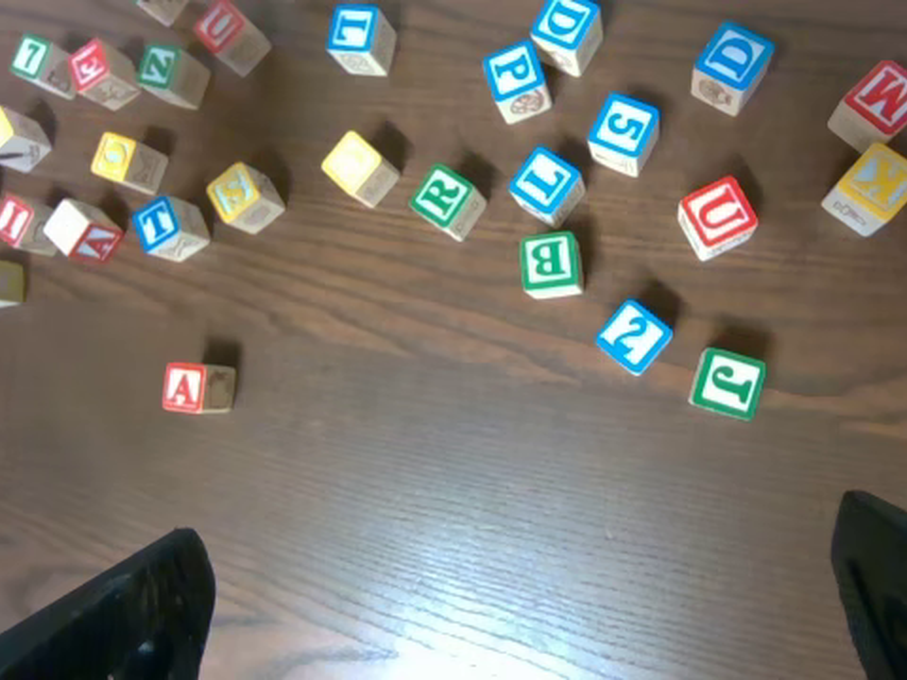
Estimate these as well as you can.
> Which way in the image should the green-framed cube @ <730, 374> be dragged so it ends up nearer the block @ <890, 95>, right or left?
right
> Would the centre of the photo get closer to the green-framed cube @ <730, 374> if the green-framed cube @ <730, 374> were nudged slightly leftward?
yes
